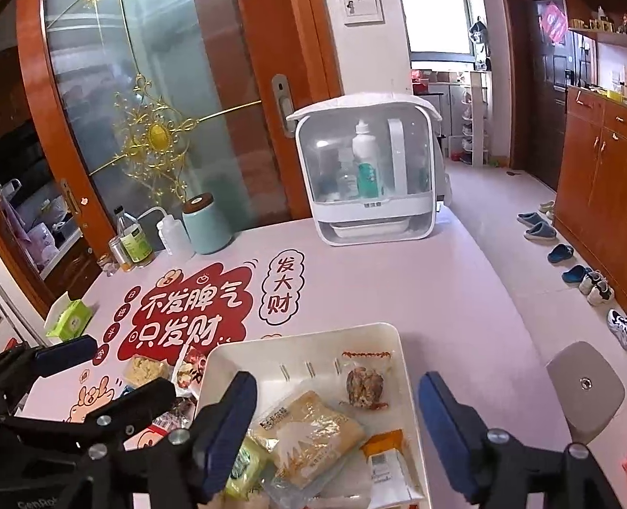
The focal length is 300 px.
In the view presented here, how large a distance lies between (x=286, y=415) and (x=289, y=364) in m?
0.075

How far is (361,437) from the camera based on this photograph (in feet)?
0.935

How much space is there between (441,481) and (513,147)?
3.234 metres

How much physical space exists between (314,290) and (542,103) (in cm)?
296.5

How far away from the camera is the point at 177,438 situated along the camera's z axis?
0.069m

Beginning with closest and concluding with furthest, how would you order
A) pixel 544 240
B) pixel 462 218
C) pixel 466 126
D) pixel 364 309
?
pixel 364 309 < pixel 544 240 < pixel 462 218 < pixel 466 126

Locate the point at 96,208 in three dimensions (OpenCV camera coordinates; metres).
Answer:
(-0.699, -0.176, 0.780)

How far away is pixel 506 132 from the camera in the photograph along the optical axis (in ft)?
8.002

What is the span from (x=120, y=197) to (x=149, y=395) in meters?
0.892

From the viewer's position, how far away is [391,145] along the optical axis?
0.493 meters

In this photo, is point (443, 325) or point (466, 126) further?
point (466, 126)

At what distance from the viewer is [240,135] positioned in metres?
0.706

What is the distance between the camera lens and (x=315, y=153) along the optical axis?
537 mm

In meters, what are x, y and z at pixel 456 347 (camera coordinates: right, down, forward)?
(0.202, 0.128, 0.373)

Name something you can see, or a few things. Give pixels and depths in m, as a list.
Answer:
- white tray (395, 347): 0.330 m
- orange-and-white bar (386, 470): 0.221 m
- green packet (244, 468): 0.254 m

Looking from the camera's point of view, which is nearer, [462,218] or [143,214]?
[143,214]

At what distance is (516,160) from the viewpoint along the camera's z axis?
2.522 metres

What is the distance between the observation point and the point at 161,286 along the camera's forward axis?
684 millimetres
